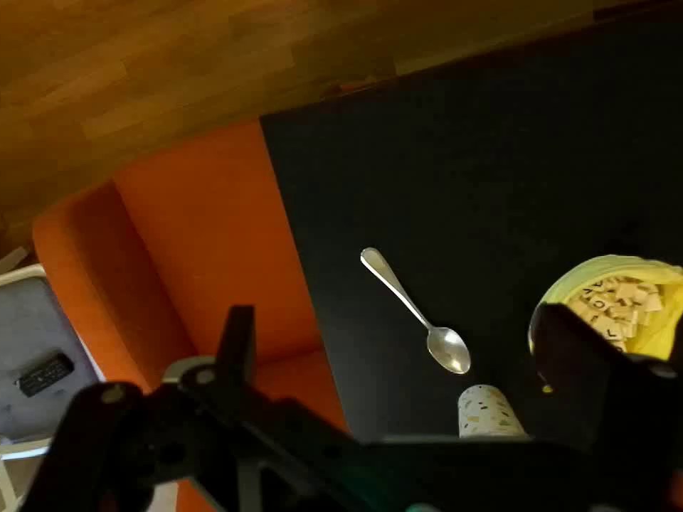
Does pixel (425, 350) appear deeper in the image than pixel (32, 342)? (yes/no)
No
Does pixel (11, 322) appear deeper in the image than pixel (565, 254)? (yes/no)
Yes
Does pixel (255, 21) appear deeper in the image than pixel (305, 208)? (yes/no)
Yes
